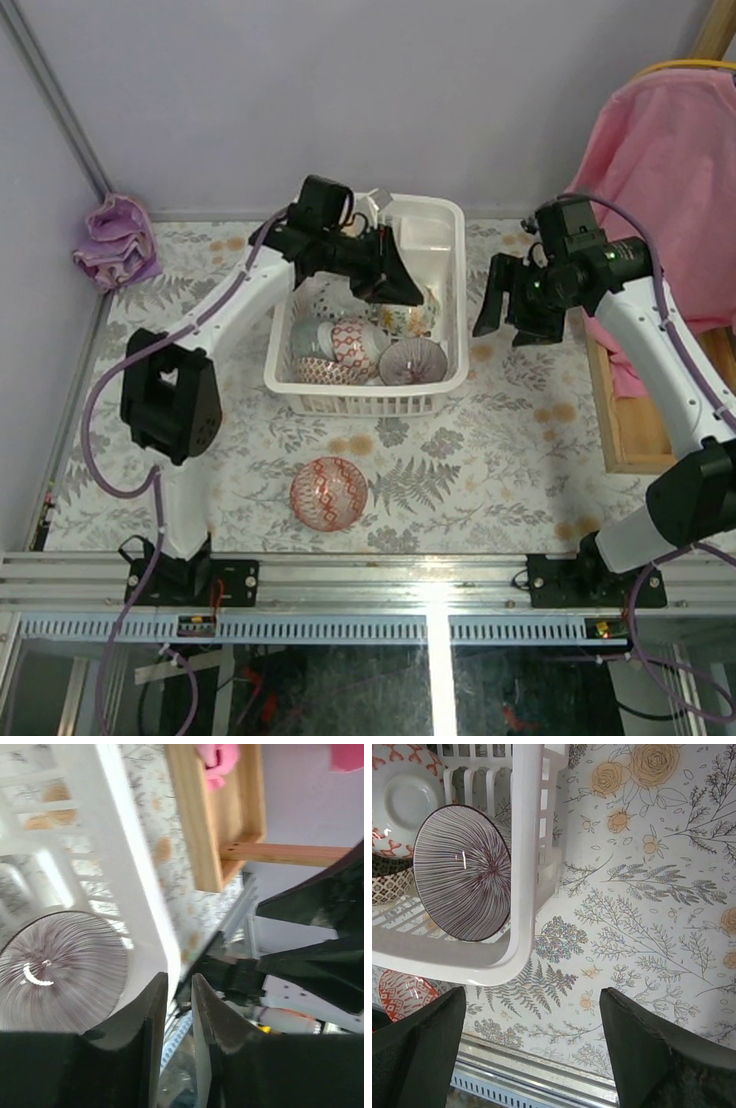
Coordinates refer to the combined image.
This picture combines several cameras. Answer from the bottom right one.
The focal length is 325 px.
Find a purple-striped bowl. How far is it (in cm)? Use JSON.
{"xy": [465, 871], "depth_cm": 32.1}
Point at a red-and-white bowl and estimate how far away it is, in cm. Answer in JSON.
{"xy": [390, 789], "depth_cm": 26.7}
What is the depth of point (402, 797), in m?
0.274
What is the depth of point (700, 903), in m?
0.303
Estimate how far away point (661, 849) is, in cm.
29.9
